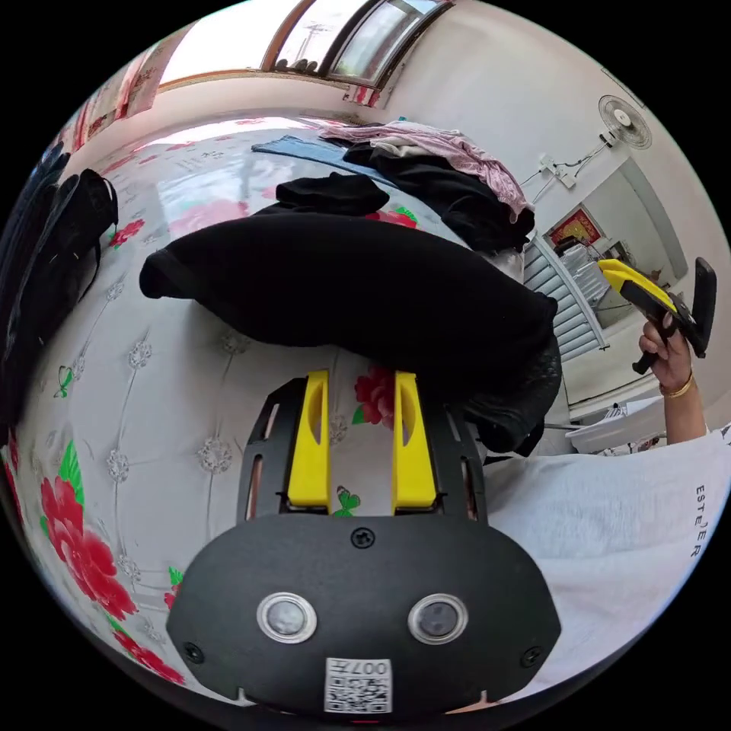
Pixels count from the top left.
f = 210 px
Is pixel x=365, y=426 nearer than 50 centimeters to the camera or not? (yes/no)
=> yes
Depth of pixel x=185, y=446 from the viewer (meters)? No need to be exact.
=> 0.16 meters
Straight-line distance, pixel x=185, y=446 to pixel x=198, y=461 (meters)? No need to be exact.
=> 0.02 meters
